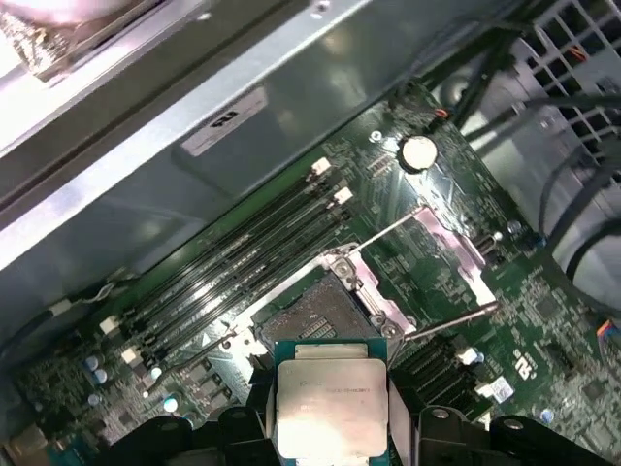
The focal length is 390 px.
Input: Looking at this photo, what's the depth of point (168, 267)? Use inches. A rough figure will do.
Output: Somewhere near 9 in.
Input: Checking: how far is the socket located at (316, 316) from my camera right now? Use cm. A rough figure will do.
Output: The depth is 23 cm.
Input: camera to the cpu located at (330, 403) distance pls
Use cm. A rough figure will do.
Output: Estimated at 15 cm.
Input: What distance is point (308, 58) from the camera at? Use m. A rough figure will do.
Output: Roughly 0.10 m from the viewpoint.
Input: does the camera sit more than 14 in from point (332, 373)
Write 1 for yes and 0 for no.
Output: 0
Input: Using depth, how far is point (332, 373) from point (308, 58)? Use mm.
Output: I'd say 112 mm.
